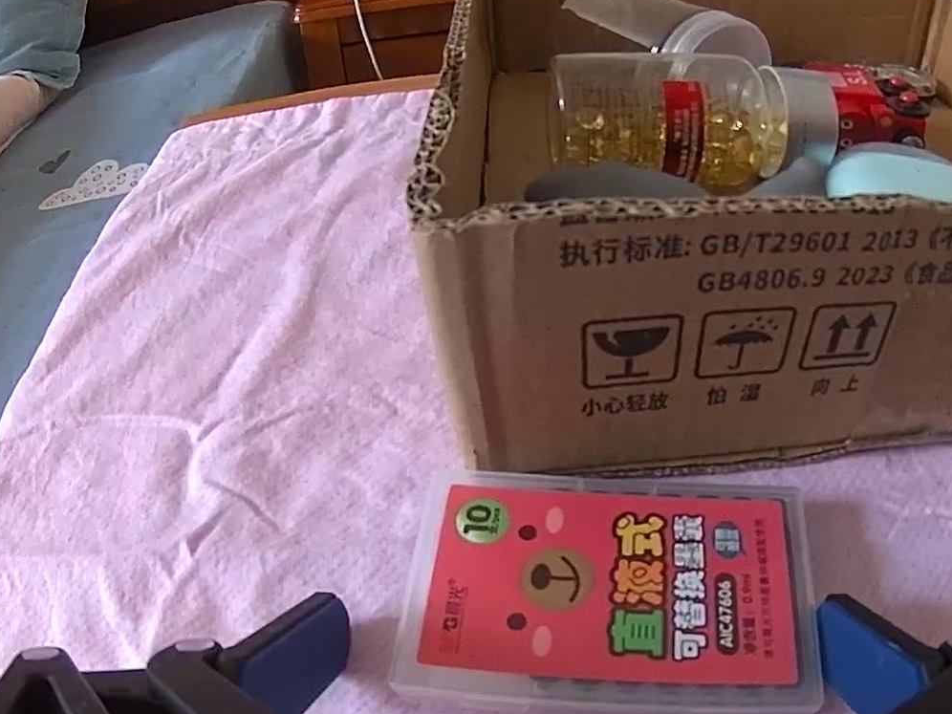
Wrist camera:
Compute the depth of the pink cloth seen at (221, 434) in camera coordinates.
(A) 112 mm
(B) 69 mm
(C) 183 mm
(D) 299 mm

C

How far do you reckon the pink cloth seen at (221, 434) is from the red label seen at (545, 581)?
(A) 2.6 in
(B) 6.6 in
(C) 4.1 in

C

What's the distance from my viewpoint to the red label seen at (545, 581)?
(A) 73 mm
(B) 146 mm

B

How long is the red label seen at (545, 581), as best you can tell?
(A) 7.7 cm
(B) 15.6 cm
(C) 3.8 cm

A

